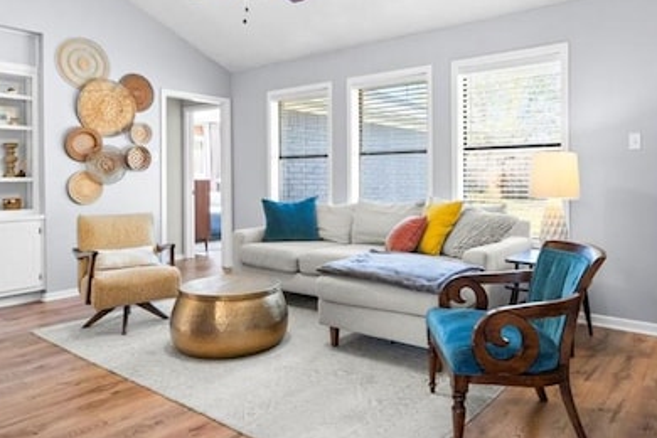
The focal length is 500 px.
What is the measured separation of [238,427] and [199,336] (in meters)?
0.83

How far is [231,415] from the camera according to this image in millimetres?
2480

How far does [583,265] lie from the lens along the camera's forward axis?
2048 mm

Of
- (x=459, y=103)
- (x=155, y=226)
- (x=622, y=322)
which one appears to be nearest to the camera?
(x=622, y=322)

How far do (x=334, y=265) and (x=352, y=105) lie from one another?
94.7 inches

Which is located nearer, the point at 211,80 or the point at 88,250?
the point at 88,250

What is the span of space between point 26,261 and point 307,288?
2.57 metres

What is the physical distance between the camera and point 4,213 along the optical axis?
4623mm

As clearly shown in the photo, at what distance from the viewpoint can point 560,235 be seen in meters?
3.58

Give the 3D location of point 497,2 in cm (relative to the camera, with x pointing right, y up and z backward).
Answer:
(139, 177, -389)

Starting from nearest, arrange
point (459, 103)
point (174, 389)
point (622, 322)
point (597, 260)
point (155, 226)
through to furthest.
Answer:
1. point (597, 260)
2. point (174, 389)
3. point (622, 322)
4. point (459, 103)
5. point (155, 226)

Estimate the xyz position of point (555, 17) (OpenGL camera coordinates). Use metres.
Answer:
(1.80, 1.59, -3.76)

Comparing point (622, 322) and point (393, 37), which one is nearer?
point (622, 322)

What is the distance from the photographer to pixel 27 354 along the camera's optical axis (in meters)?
3.39

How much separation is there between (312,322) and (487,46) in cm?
274

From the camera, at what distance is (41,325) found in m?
4.02

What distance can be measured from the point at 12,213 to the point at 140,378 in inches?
104

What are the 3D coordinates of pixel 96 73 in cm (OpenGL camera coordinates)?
(-232, 148, -503)

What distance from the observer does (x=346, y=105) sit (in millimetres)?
5227

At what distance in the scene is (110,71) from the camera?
513 centimetres

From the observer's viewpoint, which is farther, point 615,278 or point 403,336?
point 615,278

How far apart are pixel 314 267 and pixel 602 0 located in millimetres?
3041

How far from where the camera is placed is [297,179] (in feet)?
19.5
